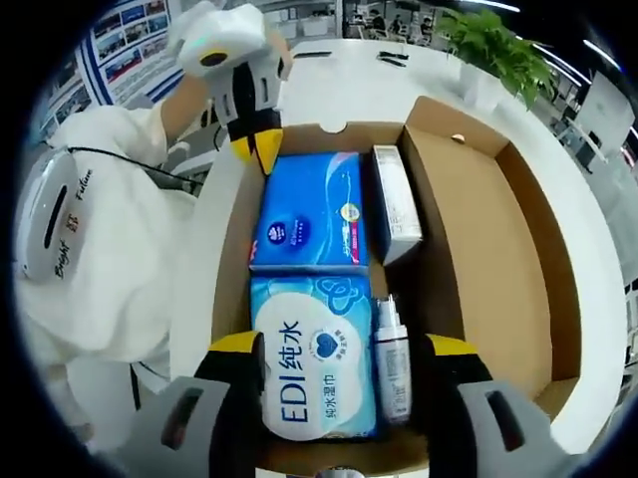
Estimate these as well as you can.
- Can you tell me whether the slim bottle at pixel (x=394, y=357) or the blue soft pack at pixel (x=307, y=209) is closer to the camera?
1: the slim bottle 2: the blue soft pack
- 1
- Which sits in front relative to the camera, the white table at pixel (x=349, y=85) or the brown shoe box at pixel (x=498, y=259)?
1: the brown shoe box 2: the white table
- 1
- Please report the distance between the lens and the small carton at pixel (x=397, y=204).
1: 0.086 m 2: 0.171 m 3: 0.043 m
- 2
- Tell me how far into the scene the EDI wipes pack at pixel (x=317, y=370) sits, measured from the camera.
1: 0.224 m 2: 0.061 m 3: 0.032 m 4: 0.117 m
- 4
- Depth estimate for the point at (x=215, y=358), please.
1: 0.129 m 2: 0.068 m
- 2
